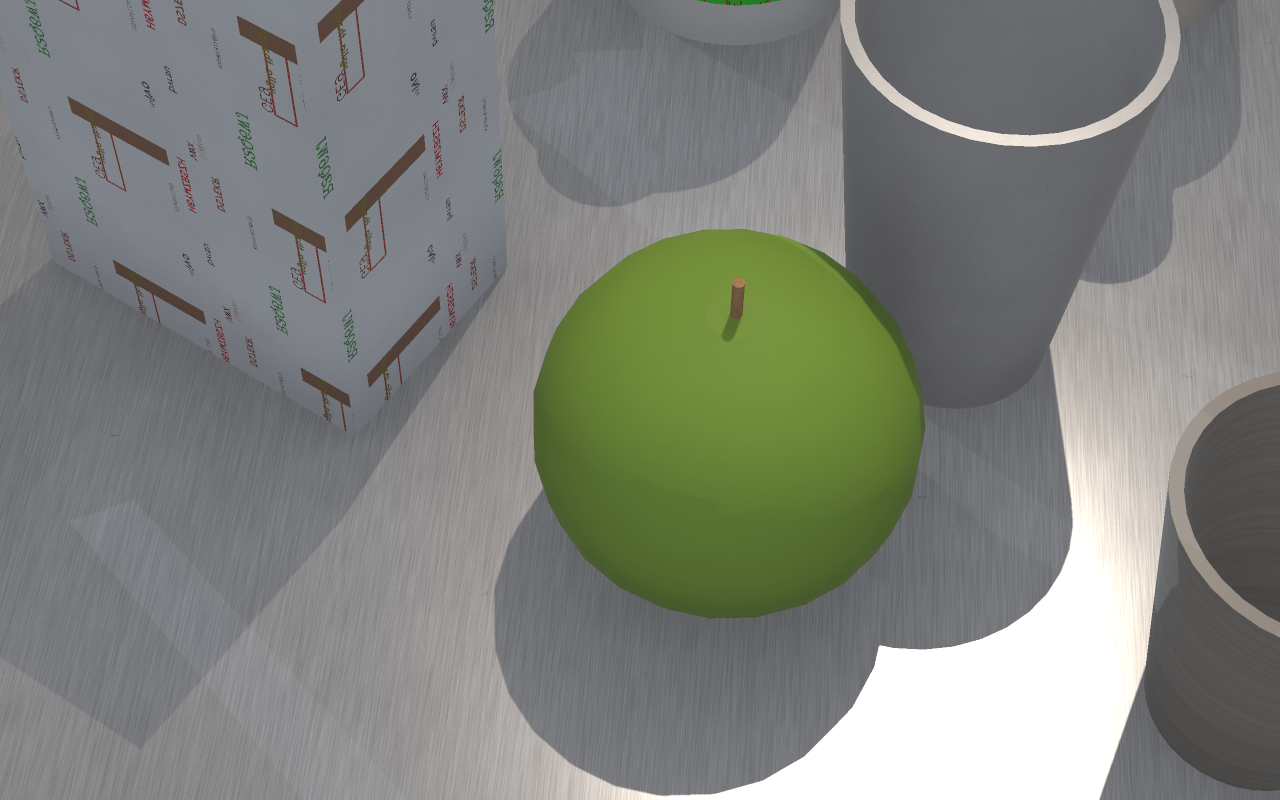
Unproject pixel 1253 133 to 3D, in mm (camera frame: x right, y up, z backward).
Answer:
(160, 70, -598)

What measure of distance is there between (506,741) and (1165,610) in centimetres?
14.2

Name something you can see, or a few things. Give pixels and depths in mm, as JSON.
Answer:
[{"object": "cup", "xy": [981, 199], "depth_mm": 471}]

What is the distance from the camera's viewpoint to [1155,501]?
53.2 centimetres

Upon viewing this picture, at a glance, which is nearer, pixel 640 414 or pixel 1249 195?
pixel 640 414

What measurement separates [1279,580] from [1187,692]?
0.048 m

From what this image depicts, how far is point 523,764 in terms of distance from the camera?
1.610 feet

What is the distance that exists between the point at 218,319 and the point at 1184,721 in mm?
236

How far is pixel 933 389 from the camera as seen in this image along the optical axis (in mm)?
540

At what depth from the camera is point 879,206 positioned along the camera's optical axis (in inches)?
19.41

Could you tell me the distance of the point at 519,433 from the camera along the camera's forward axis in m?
0.540

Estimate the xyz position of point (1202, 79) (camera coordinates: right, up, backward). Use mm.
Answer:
(149, 85, -609)

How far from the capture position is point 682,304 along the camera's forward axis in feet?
1.530

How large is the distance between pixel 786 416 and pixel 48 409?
0.623 ft

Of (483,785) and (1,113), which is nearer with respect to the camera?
(483,785)

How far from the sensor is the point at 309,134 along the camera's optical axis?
1.485 ft

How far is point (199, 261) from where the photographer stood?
0.520 m

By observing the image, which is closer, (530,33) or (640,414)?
(640,414)
